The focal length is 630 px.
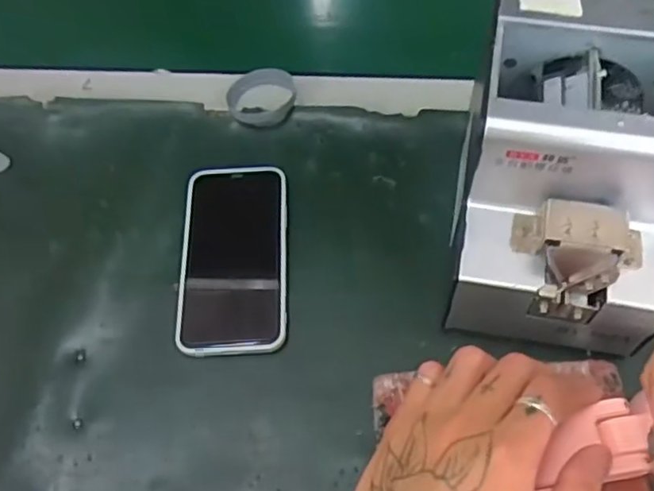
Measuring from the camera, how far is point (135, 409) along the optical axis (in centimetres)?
41.2

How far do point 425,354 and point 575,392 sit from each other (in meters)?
0.12

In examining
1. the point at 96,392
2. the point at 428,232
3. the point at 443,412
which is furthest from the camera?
the point at 428,232

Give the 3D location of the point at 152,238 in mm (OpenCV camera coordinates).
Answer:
(-127, -5, 465)

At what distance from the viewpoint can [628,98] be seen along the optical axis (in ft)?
1.29

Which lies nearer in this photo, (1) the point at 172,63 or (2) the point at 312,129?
(2) the point at 312,129

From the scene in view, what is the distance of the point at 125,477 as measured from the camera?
1.284 ft

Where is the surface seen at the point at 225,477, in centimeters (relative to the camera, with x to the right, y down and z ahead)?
(-6.3, 14.3, 39.0)

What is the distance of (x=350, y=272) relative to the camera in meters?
0.46

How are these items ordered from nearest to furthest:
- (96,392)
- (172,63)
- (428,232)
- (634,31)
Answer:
(634,31)
(96,392)
(428,232)
(172,63)

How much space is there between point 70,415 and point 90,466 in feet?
0.12

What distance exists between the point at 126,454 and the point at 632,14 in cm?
40.1

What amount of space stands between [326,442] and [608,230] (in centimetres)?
21.1

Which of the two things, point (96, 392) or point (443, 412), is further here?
point (96, 392)

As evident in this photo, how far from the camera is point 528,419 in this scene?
0.30m

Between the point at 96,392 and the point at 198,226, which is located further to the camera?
the point at 198,226

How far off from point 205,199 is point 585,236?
10.78 inches

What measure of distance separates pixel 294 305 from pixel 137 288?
0.364 feet

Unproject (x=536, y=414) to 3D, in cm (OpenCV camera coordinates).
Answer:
(10.0, 8.1, 29.7)

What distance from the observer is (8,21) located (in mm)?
1064

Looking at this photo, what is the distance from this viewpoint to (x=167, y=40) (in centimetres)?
129.4

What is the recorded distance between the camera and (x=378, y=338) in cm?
42.8

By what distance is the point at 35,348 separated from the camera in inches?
17.16
